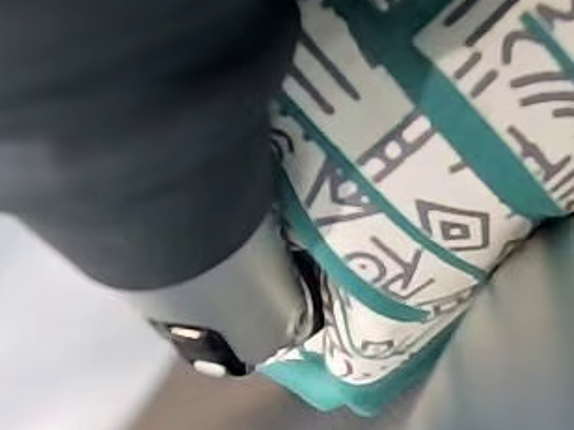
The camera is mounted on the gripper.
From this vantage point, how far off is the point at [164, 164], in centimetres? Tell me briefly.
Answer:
8.7 centimeters, roughly.
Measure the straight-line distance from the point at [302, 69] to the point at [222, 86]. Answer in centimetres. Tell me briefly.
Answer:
About 4.8 centimeters apart.
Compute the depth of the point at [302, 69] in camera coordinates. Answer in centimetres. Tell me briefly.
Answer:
Approximately 12.6 centimeters.
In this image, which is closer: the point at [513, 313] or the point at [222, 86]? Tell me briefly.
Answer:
Going with the point at [222, 86].
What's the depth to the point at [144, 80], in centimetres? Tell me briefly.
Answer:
7.6 centimeters from the camera.
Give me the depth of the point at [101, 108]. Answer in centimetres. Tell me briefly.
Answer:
The point at [101, 108] sits about 7.7 centimeters away.
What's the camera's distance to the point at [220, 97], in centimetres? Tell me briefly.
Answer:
I'd estimate 8.2 centimeters.
